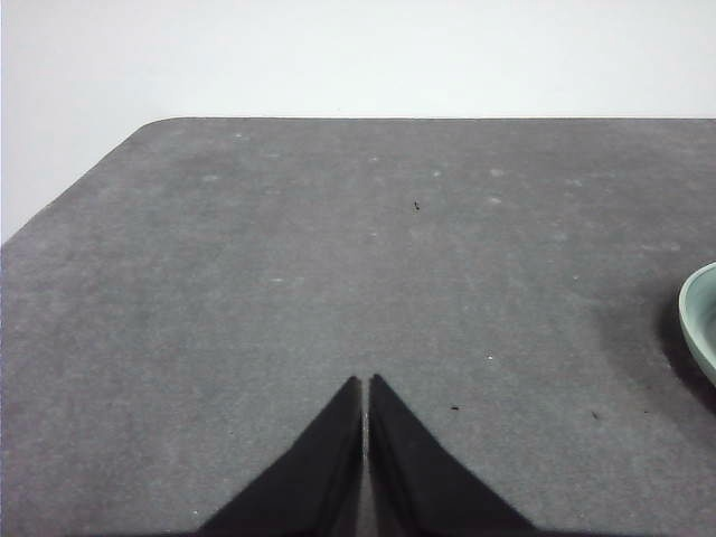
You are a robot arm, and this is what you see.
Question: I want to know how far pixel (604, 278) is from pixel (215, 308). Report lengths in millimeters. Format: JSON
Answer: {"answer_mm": 279}

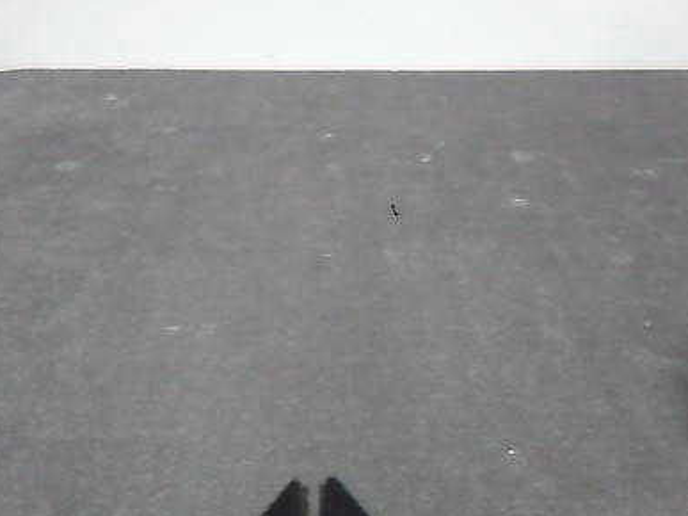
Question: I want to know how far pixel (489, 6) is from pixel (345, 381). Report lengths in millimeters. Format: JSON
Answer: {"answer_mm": 460}

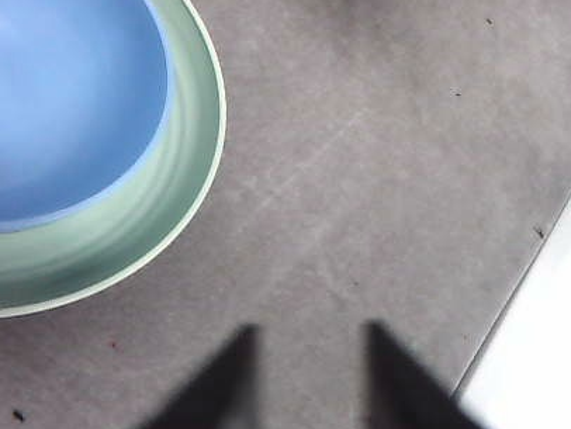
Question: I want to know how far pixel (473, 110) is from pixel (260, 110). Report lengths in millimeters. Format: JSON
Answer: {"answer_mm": 162}

